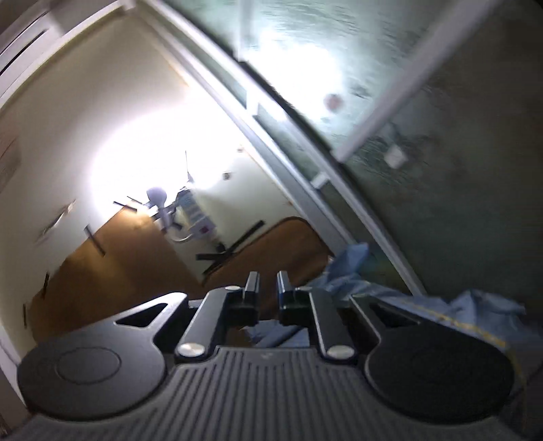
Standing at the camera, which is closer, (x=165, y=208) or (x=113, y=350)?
(x=113, y=350)

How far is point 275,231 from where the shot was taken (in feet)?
2.26

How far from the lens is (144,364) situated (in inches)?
1.89

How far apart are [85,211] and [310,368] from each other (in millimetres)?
865

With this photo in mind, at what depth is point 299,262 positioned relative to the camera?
66.9cm

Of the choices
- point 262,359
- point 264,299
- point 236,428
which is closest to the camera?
point 236,428

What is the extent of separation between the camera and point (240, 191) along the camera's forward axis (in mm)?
722

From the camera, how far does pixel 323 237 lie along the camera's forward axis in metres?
0.69

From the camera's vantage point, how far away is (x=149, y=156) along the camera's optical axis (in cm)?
70.4

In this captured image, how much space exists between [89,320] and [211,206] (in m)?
0.56

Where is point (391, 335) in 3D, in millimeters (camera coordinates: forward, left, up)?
(61, -33, -29)

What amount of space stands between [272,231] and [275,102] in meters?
0.34

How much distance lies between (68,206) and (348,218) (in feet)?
2.89

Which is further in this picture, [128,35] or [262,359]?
[128,35]

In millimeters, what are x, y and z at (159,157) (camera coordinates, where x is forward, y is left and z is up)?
(709, 359, 227)

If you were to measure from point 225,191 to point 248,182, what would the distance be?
7.3cm

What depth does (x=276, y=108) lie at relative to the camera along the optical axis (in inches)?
20.33

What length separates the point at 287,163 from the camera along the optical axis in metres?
0.67

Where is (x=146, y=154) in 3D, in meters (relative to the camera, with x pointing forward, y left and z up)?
(0.703, 0.406, 0.238)

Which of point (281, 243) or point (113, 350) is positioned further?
point (281, 243)

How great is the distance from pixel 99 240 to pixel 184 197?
32.1cm

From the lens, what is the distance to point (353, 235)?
64.3cm

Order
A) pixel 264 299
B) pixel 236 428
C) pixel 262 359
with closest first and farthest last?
1. pixel 236 428
2. pixel 262 359
3. pixel 264 299
